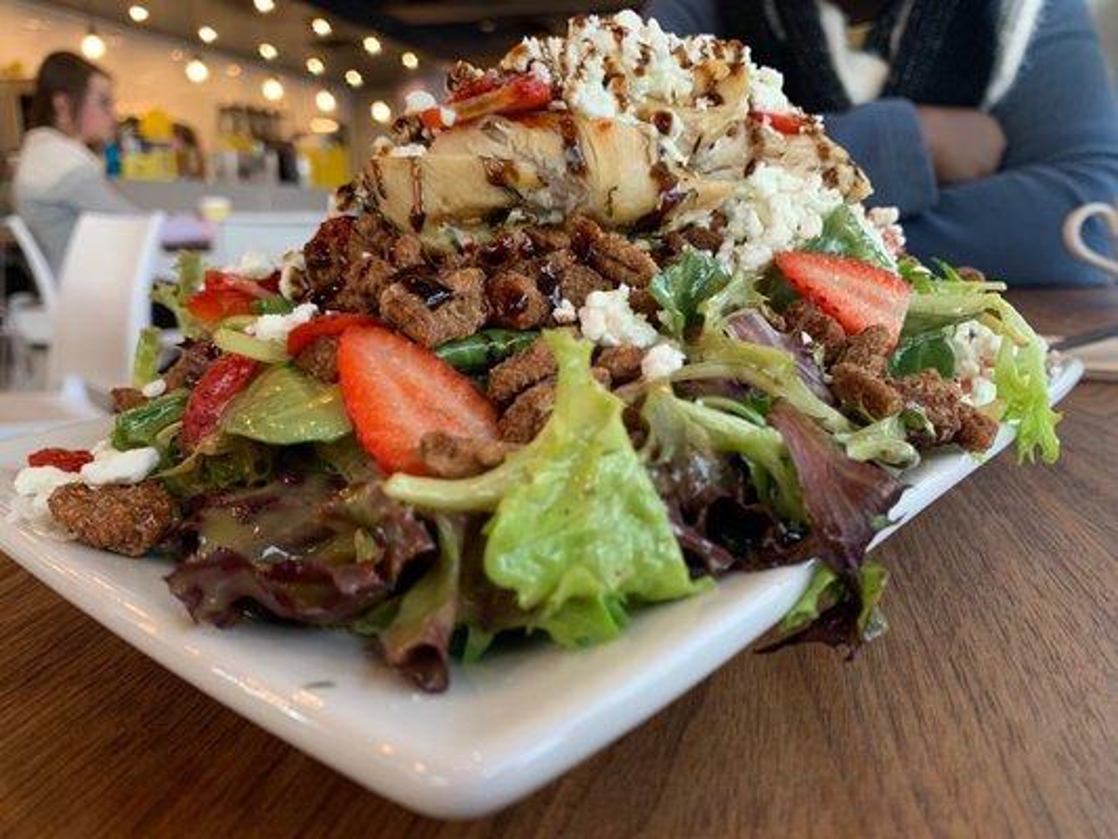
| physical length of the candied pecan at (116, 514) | 0.029 meters |
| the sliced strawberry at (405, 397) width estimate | 0.027 meters |
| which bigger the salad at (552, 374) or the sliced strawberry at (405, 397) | The salad |
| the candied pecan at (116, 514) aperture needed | 0.015 meters |
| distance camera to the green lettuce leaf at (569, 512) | 0.301 meters |
